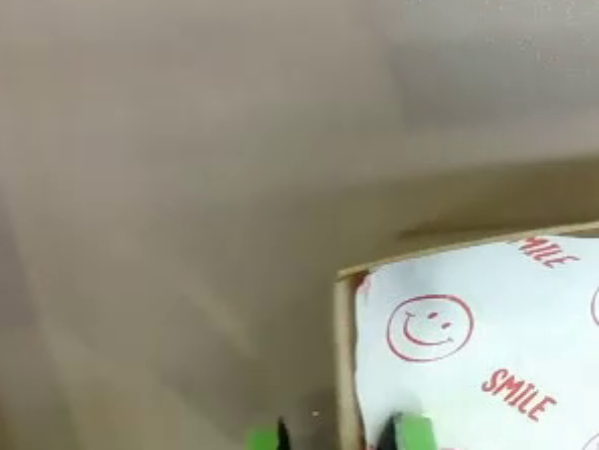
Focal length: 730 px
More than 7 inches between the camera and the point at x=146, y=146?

no

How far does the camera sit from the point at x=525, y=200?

5.6 inches

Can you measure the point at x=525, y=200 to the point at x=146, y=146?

3.0 inches

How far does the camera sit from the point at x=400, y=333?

5.5 inches

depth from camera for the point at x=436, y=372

5.8 inches

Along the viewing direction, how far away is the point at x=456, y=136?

5.4 inches

